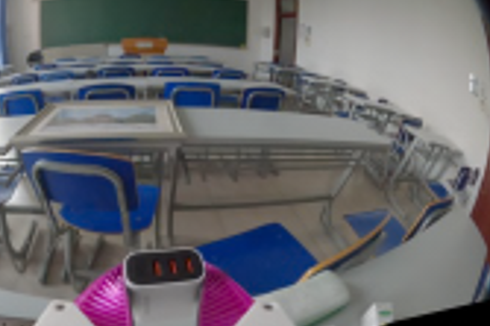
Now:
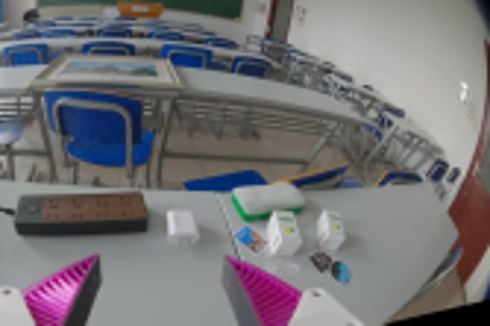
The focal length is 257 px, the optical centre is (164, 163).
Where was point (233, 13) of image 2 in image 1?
[238, 40]
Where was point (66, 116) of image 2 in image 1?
[48, 180]
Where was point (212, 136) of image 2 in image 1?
[228, 177]
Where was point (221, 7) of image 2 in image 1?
[226, 36]
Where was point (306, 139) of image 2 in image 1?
[327, 167]
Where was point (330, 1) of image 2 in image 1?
[333, 15]
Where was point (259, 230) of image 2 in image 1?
out of view
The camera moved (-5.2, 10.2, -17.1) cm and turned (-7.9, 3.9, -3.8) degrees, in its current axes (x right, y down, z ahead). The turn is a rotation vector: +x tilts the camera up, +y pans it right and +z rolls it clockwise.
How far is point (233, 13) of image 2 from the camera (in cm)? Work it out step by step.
In image 1: (238, 40)
Lens distortion: too large to triangulate
Depth: about 606.3 cm
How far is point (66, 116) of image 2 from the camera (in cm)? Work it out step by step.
In image 1: (48, 180)
Lens distortion: too large to triangulate
Depth: about 89.7 cm
